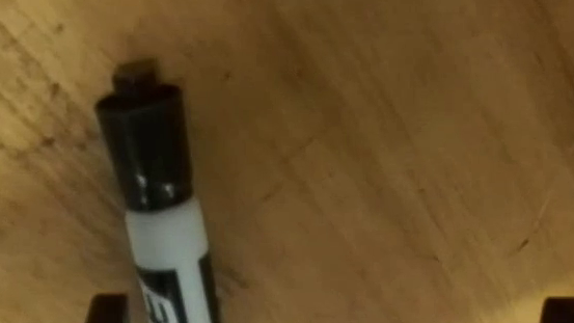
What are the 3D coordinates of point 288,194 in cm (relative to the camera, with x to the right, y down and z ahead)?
(0.0, 0.8, 17.9)

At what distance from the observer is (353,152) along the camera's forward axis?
0.180 metres

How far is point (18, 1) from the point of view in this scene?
0.151 m

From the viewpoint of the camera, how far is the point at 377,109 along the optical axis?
178 millimetres

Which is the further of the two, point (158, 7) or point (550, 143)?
point (550, 143)

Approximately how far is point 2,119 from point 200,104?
0.043 meters

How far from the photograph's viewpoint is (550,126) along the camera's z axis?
190mm

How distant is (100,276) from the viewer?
17.5 cm

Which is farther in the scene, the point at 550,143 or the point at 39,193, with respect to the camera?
the point at 550,143

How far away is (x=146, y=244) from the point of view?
15.9 centimetres

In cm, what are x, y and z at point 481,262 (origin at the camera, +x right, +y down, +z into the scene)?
(4.8, 2.6, 19.8)

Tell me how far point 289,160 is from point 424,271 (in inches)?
1.87

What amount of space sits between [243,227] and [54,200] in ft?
0.146

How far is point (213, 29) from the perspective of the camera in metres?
0.163

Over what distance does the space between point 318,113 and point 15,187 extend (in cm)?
7.0

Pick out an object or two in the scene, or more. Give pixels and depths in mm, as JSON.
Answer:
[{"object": "marker pen", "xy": [176, 276], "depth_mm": 160}]

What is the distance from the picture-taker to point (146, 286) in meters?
0.163
